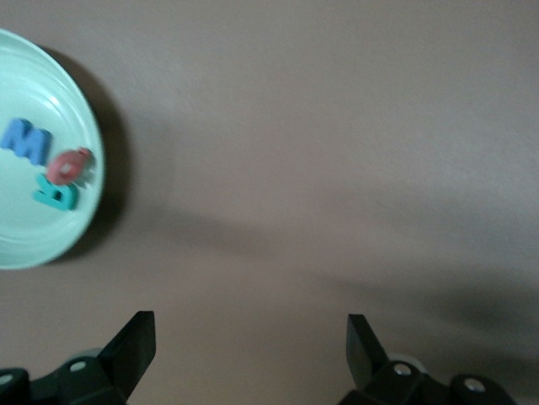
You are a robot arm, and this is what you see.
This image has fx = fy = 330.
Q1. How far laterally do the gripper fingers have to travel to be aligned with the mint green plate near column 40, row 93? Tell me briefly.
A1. Looks like 0.190 m left.

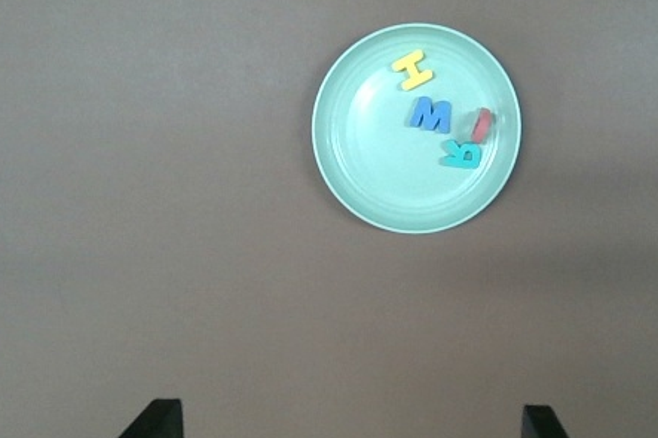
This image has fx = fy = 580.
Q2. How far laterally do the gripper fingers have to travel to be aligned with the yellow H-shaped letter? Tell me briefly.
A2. Looks like 0.029 m right.

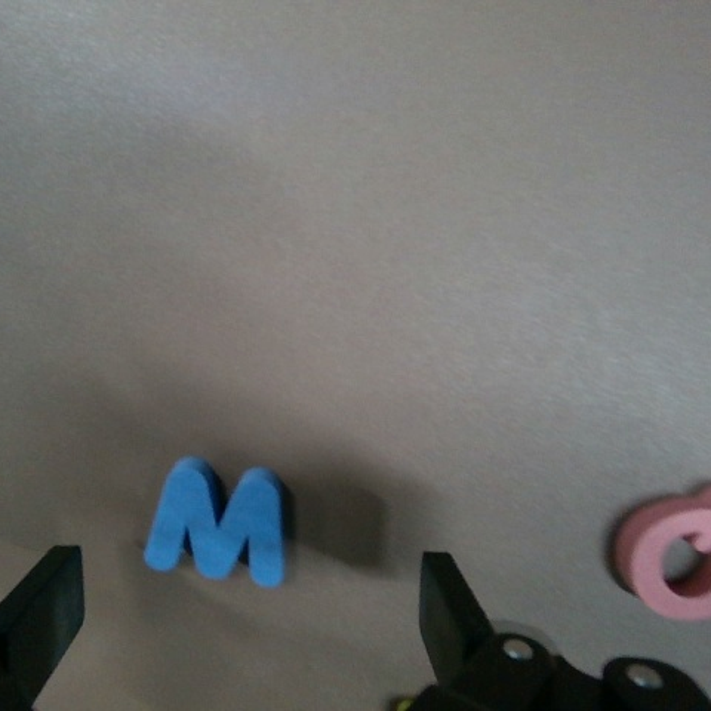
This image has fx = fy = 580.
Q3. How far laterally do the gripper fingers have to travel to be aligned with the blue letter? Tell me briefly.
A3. Looks like 0.016 m left.

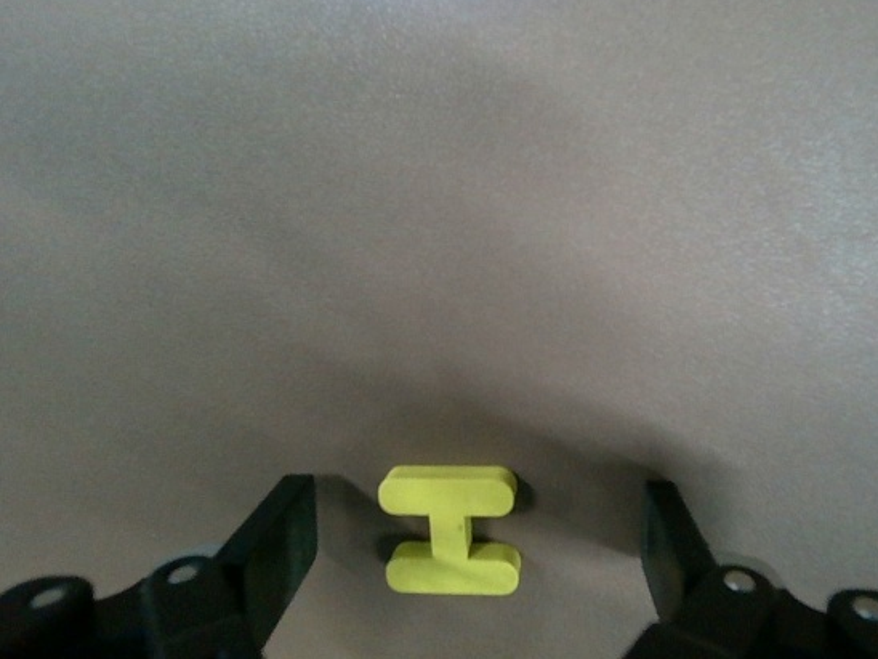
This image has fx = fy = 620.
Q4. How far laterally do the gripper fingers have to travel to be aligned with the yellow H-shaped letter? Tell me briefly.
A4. Looks like 0.006 m left.

